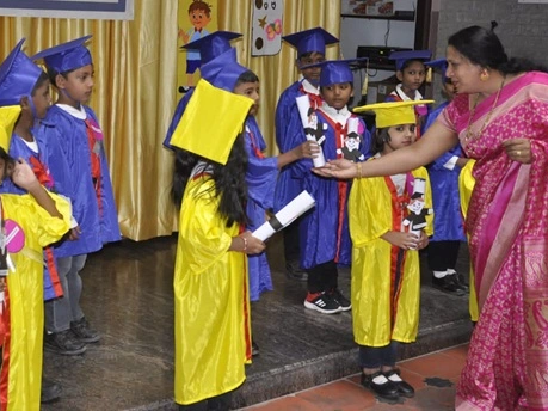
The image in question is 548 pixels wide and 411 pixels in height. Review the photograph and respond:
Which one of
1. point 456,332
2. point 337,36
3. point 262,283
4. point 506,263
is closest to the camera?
point 506,263

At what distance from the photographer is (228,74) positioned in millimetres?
4058

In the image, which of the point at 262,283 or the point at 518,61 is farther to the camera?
the point at 262,283

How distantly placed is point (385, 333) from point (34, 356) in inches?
68.2

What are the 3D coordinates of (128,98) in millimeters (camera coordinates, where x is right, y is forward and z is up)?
(-946, 6350, 694)

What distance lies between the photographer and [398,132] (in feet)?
14.5

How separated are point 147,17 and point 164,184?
1133 mm

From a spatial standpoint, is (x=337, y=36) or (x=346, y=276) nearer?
(x=346, y=276)

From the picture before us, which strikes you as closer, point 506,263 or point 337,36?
point 506,263

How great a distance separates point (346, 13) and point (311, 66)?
437cm

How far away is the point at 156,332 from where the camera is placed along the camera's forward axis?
4.91m

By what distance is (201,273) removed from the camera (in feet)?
12.2

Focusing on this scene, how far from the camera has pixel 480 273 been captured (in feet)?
12.7

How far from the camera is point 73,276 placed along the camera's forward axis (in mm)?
4611

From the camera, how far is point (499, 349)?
3819 mm

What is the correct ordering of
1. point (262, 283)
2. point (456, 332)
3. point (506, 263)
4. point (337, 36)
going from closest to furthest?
point (506, 263) → point (262, 283) → point (456, 332) → point (337, 36)

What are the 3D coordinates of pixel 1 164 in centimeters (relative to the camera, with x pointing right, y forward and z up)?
(-90, 321, 14)

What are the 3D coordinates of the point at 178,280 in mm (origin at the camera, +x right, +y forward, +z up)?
(-368, 3772, -287)

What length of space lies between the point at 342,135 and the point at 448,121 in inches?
50.9

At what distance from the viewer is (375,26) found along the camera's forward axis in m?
9.91

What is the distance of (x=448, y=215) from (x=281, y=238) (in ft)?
5.13

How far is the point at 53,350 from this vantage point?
4.54m

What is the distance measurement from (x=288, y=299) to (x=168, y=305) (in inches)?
27.7
